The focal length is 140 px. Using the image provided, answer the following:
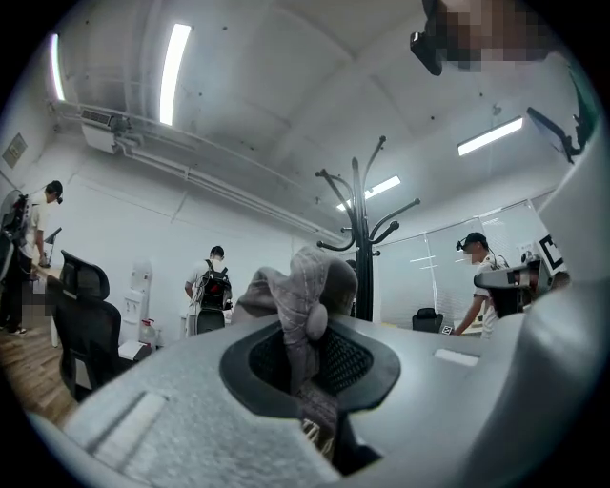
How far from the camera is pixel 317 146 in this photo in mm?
2522

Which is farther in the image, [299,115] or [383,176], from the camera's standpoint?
[383,176]

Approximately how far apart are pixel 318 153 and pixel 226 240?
8.251 feet

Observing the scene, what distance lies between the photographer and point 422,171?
247.3 centimetres

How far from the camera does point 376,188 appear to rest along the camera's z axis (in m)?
2.134

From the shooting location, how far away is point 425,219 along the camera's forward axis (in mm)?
2444

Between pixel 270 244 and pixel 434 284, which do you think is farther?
pixel 270 244

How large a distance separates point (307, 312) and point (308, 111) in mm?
2843

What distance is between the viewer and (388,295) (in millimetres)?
2605

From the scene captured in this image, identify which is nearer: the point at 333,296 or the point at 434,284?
the point at 333,296

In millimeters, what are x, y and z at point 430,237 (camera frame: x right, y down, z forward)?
(2443, -55, 2288)

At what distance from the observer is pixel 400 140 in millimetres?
2063

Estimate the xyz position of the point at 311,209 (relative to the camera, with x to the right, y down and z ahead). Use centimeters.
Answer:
(16.1, -84.0, 376.7)

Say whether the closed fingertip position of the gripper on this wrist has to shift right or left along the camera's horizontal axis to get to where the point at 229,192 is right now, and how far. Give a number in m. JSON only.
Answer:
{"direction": "left", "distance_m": 1.375}

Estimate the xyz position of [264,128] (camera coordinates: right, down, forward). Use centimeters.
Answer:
(-74.6, -207.0, 219.4)

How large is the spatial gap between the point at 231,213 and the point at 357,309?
9.752 ft

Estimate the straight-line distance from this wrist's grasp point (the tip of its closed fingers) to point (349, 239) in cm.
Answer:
404.4

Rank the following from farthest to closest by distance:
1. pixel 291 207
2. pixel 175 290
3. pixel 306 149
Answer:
pixel 291 207 > pixel 306 149 > pixel 175 290

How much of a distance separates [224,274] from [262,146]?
8.294 ft

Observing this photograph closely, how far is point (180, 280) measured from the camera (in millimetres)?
1855

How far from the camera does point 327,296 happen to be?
110 millimetres

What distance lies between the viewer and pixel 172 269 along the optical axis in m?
1.823

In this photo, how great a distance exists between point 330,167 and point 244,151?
1893 millimetres

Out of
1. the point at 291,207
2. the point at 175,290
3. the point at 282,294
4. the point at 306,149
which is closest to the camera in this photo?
the point at 282,294

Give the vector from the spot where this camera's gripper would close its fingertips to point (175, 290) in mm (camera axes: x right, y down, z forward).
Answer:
(-2069, 740, 1659)

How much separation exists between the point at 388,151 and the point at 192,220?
12.906 ft

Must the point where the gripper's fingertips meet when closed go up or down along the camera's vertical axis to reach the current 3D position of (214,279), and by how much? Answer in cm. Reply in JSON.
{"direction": "down", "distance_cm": 38.8}
